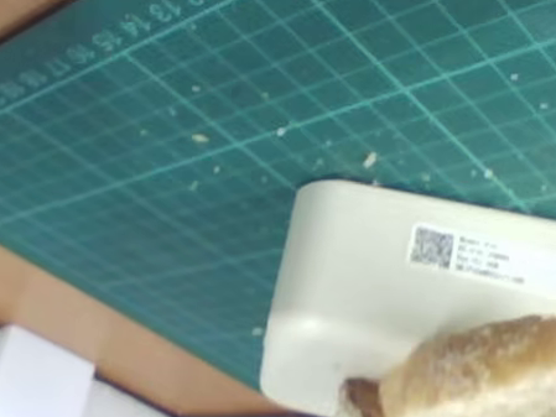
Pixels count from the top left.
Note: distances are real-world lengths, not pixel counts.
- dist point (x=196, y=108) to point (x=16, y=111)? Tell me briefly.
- The Euclidean distance from point (x=196, y=108) to point (x=16, y=111) measures 80 mm.
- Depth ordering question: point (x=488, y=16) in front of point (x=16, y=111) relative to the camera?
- Yes
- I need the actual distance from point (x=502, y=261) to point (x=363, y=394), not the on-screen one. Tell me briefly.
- Point (x=502, y=261) and point (x=363, y=394) are 70 mm apart.
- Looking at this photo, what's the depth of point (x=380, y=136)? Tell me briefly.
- Point (x=380, y=136) appears at a camera distance of 327 mm.
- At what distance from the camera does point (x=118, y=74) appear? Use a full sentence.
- From the viewpoint of this photo, point (x=118, y=74) is 330 mm away.
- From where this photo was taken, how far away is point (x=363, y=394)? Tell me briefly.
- The range from the camera to point (x=363, y=394) is 345 mm.
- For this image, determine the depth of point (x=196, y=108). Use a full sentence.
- Seen from the camera, point (x=196, y=108) lies at a depth of 336 mm.
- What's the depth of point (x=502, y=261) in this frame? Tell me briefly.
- The depth of point (x=502, y=261) is 338 mm.
